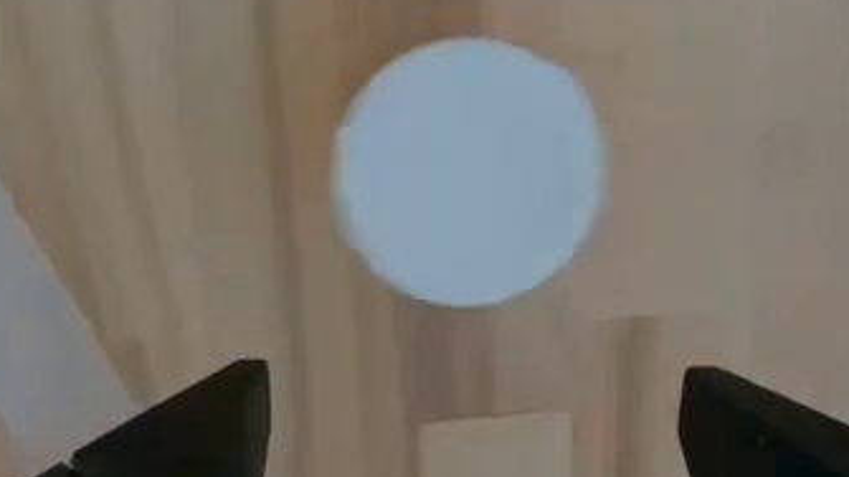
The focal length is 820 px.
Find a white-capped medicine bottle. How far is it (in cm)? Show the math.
Position in the image: (470, 171)
Endpoints: (333, 173), (604, 173)
Size in pixels = 604 - 333 = 271 px
True size: about 4.7 cm
Depth = focal length * true size / size in pixels = 820 * 4.7 / 271 = 14.2 cm
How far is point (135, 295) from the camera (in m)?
0.207
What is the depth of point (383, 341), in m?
0.217
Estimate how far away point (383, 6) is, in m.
0.189
